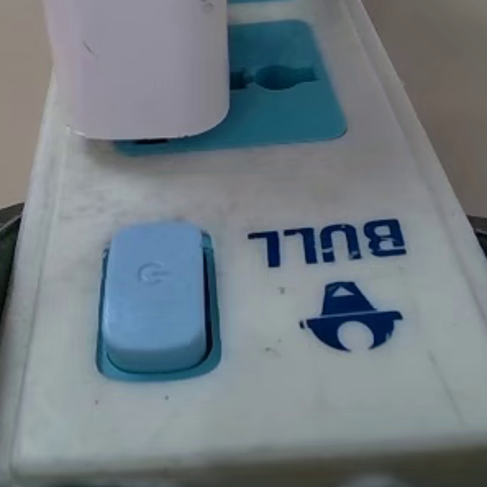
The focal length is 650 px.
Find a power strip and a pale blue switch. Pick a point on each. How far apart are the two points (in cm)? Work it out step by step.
Power strip: pixel (333, 233), depth ≈ 7.8 cm
Pale blue switch: pixel (154, 318), depth ≈ 6.8 cm
Gap across the image ≈ 2.2 cm
Depth gap = 7.8 − 6.8 = 1.0 cm
Straight-line distance = √(gap across the image² + depth gap²) = √(2.2² + 1.0²) = 2.4 cm
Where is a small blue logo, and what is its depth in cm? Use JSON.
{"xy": [345, 304], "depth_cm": 7.0}
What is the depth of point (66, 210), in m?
0.083
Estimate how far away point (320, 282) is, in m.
0.073
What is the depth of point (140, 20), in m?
0.076
